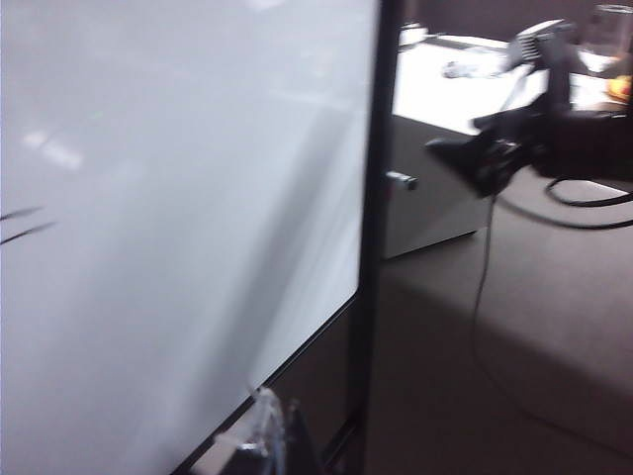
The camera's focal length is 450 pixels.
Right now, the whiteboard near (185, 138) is 269 mm from the gripper tips.
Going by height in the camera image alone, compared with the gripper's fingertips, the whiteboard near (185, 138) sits higher.
